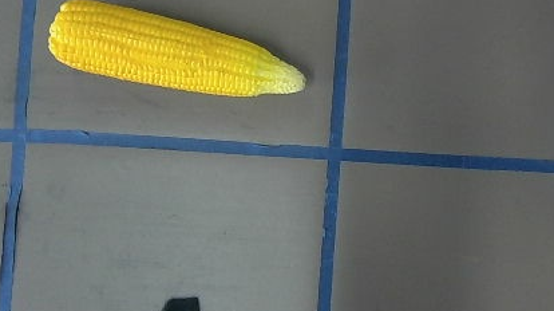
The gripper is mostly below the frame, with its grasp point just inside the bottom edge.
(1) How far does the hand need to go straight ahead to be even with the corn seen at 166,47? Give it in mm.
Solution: 280 millimetres
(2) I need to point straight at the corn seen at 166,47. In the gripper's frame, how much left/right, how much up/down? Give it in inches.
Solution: left 5.2 inches, up 2.2 inches
